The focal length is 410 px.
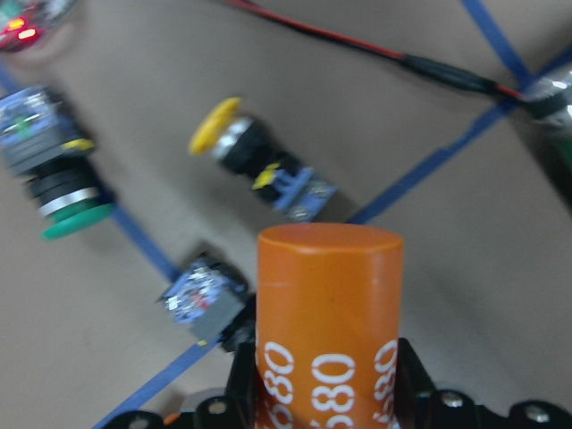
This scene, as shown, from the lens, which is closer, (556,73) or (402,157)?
(556,73)

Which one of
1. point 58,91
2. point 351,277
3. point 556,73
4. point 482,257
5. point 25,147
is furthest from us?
point 482,257

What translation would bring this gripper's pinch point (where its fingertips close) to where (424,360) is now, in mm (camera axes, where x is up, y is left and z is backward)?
(-38, -78, -113)

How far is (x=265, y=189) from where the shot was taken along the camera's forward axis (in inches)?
8.57

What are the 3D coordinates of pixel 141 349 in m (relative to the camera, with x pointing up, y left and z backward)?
(-0.085, 0.094, -0.266)

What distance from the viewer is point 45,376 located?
267 millimetres

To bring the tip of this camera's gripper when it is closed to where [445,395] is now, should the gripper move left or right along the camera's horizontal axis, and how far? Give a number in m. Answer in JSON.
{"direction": "right", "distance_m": 0.030}

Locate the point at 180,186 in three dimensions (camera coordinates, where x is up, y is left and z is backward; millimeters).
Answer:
(18, 66, -253)

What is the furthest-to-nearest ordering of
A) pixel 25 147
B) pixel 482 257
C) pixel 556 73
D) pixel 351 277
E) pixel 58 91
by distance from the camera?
pixel 482 257 > pixel 58 91 > pixel 25 147 > pixel 556 73 > pixel 351 277

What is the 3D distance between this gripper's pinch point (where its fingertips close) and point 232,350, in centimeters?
9.3

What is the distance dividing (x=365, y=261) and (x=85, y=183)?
0.587 feet

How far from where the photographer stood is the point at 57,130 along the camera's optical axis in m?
0.22

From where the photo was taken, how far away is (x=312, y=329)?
11.9 centimetres

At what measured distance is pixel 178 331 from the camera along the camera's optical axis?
265mm

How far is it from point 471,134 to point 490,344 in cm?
13.8

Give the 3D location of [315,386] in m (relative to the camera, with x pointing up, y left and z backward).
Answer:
(-0.050, -0.008, -0.121)

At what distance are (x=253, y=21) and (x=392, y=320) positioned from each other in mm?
192

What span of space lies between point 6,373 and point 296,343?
0.24 meters

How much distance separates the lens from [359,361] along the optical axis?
0.396ft

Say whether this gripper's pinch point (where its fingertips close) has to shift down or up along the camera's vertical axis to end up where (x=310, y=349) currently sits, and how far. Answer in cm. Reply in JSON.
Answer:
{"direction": "up", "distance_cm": 1.9}

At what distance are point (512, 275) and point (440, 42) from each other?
153 millimetres

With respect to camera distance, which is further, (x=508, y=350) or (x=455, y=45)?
(x=508, y=350)

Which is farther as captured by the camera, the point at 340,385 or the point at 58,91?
the point at 58,91

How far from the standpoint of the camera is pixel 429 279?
0.27m

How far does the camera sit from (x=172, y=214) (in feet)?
0.84

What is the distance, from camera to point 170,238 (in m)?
0.26

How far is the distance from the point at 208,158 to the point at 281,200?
6.1 centimetres
